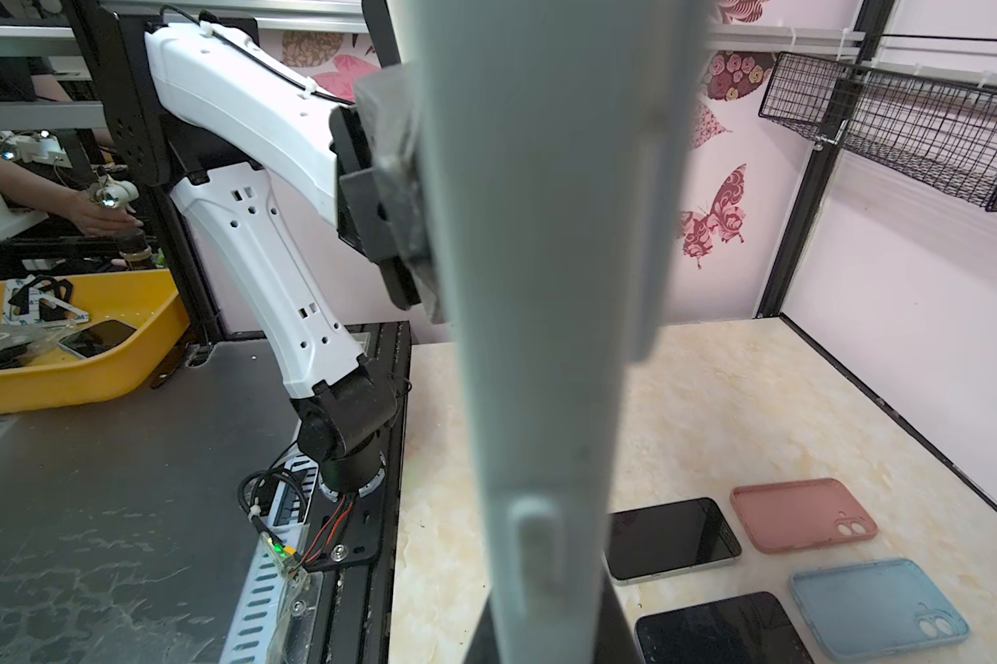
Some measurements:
To centre the blue case located at (x=877, y=609) by extending the frame, which side should I extend, right or left? -> Right
Suppose the planner mirrors the frame horizontally. Which side, right or left, holds the pink case located at (x=802, y=512)? -> Left
